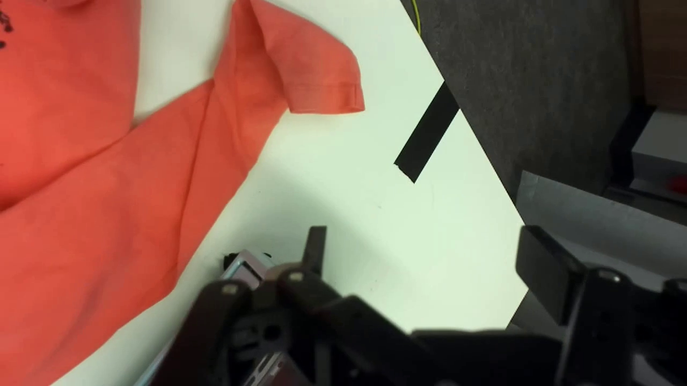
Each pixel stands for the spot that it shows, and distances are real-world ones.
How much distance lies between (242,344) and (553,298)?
0.103 meters

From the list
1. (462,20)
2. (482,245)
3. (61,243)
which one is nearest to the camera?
(61,243)

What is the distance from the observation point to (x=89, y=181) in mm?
247

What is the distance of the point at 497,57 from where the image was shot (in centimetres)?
161.6

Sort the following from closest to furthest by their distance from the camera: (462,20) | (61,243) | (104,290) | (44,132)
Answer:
(44,132) → (61,243) → (104,290) → (462,20)

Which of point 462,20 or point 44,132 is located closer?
point 44,132

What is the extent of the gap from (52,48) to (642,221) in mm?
1803

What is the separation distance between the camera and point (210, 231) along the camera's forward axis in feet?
1.047

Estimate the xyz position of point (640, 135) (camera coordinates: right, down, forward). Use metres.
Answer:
(1.882, -0.382, 2.518)

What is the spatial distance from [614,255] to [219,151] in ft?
5.520

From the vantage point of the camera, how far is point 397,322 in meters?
0.534

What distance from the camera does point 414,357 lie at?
77 millimetres

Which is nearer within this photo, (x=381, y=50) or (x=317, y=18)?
(x=317, y=18)

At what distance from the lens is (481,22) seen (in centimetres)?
149.5

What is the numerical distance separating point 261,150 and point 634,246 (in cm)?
164.3

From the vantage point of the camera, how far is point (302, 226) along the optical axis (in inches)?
14.89

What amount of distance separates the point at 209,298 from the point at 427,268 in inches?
18.16

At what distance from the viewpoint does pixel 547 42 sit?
1806 millimetres

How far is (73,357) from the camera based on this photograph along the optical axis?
0.920ft

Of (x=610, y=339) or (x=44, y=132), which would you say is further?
(x=44, y=132)

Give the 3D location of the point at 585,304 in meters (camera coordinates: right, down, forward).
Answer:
(0.059, 0.027, 0.096)

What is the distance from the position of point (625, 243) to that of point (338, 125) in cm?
157.8

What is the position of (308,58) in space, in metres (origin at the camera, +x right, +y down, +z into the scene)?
(-0.027, -0.100, 0.289)
